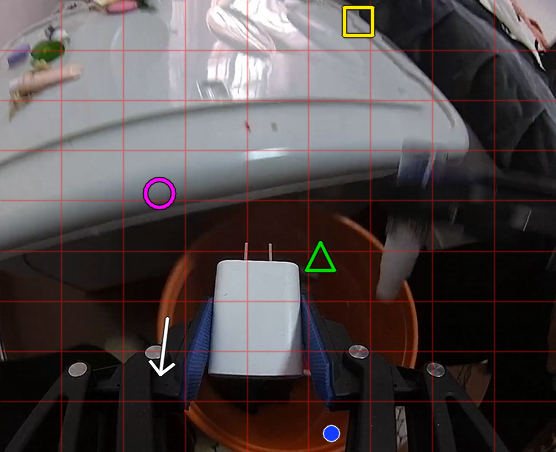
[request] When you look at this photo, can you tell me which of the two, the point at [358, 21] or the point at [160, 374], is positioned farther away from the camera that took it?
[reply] the point at [358, 21]
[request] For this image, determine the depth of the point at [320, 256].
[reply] 32cm
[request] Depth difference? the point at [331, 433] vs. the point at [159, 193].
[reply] 5cm
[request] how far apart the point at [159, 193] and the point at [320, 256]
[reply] 22cm
